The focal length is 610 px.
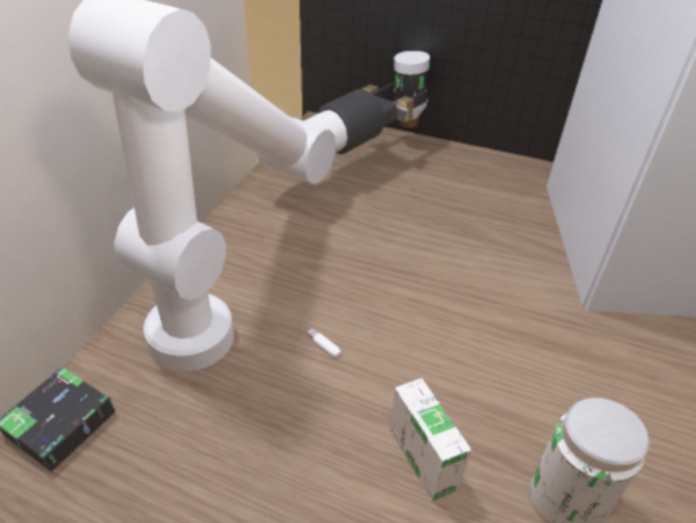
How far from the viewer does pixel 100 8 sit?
1.544 ft

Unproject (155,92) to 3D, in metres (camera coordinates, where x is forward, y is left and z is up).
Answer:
(0.468, 0.148, 0.128)

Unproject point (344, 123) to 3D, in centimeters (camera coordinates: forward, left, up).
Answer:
(87.8, 0.7, 19.0)

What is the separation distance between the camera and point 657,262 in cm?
70.5

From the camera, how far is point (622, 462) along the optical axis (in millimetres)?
472

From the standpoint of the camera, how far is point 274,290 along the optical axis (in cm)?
77.0

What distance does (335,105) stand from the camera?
0.882 metres

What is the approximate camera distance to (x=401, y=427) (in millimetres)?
586

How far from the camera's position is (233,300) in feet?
2.478

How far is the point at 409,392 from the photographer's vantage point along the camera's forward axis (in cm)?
56.9

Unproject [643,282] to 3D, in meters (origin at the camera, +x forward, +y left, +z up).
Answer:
(0.725, -0.333, -0.026)

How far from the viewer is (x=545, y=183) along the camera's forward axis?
96.1cm
